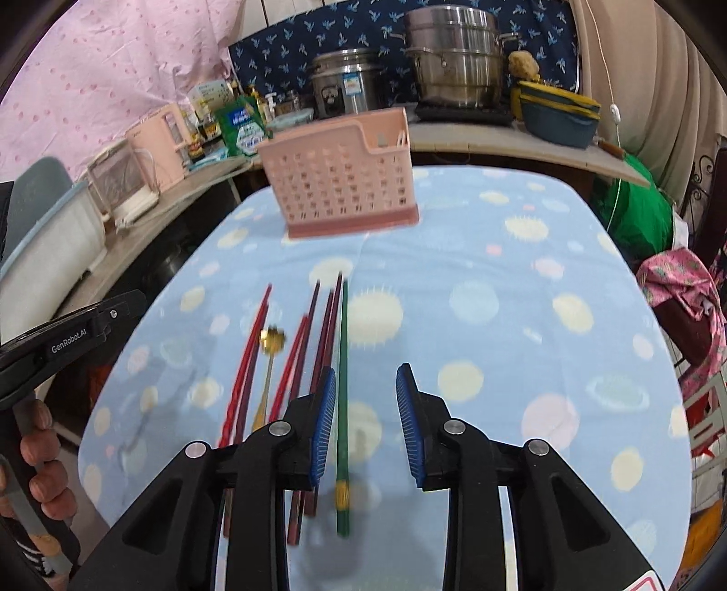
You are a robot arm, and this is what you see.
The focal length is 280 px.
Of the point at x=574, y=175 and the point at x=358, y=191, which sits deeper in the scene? point at x=574, y=175
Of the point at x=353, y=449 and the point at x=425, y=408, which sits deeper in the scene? point at x=353, y=449
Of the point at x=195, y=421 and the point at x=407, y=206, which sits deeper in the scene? point at x=407, y=206
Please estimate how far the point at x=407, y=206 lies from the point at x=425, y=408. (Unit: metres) 0.30
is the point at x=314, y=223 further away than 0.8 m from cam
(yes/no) No.
